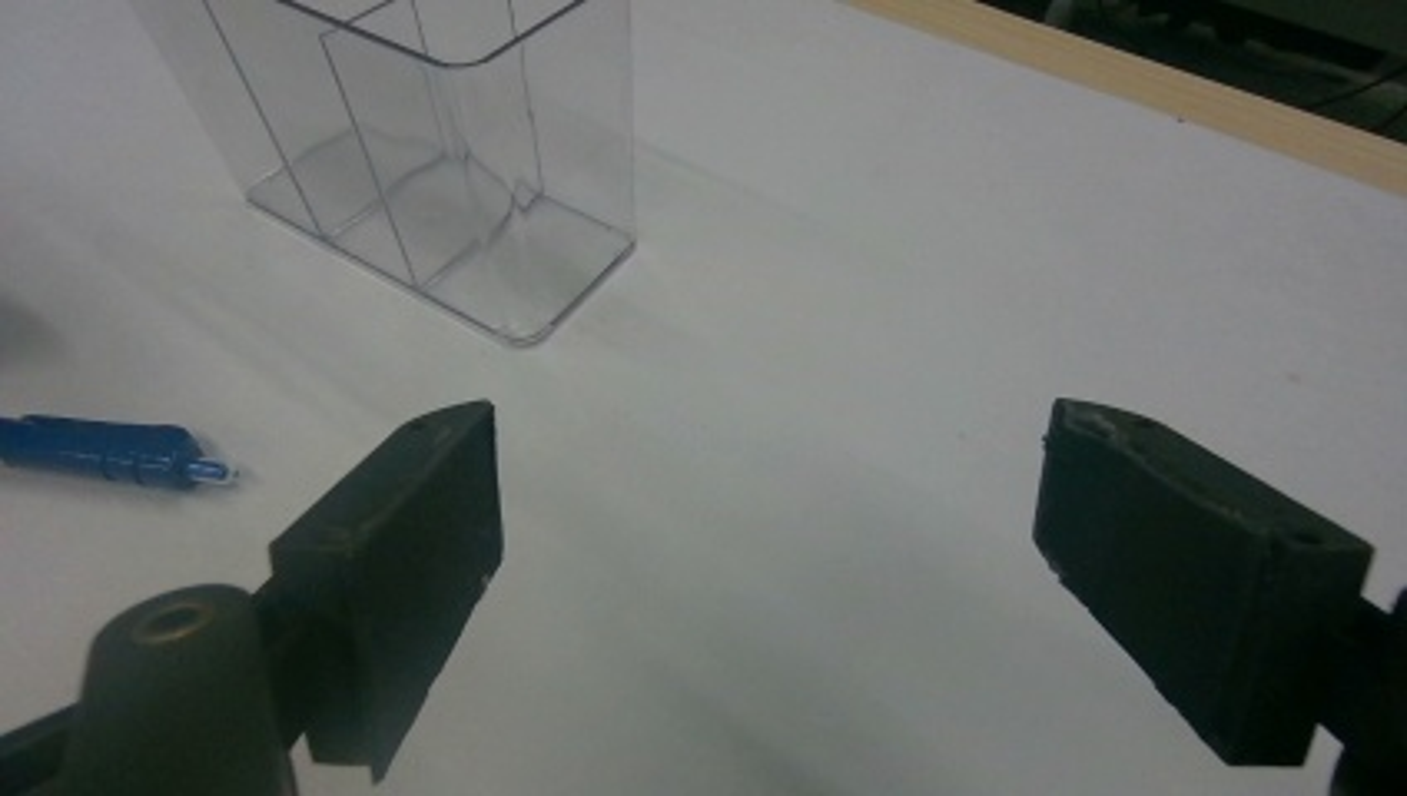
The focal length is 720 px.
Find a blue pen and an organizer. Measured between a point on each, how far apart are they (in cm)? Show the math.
Blue pen: at (121, 452), depth: about 17.4 cm
Organizer: at (416, 121), depth: about 15.8 cm
Gap across the image: about 10.8 cm
Depth gap = 17.4 - 15.8 = 1.6 cm
Total distance = sqrt(gap across the image^2 + depth gap^2) = sqrt(10.8^2 + 1.6^2) = 10.9 cm
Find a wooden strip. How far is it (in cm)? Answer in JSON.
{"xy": [1345, 150], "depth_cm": 32.3}
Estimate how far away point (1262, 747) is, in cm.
6.6
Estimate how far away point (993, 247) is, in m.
0.25
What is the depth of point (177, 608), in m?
0.06
